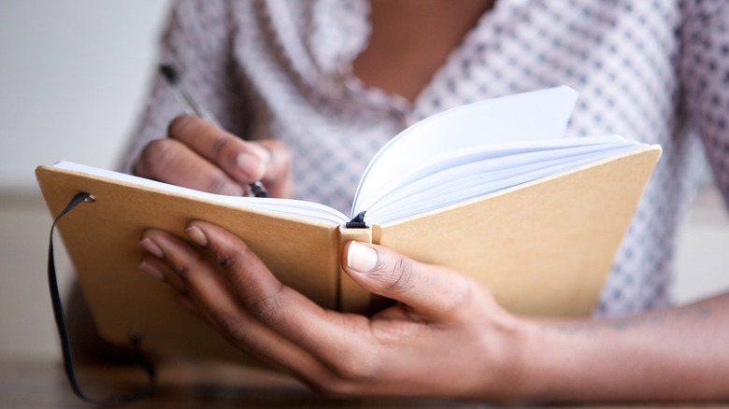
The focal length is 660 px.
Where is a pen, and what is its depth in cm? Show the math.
Location: (198, 110)
Opposite edges: (163, 63), (265, 196)
Size in pixels = √((265 - 163)² + (196 - 63)²) = 168 px
Real size ≈ 9.3 cm
Depth = focal length · real size / size in pixels = 660 · 9.3 / 168 = 36.5 cm
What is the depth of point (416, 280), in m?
0.26
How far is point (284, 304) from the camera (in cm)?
26.6
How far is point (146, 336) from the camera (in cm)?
37.2
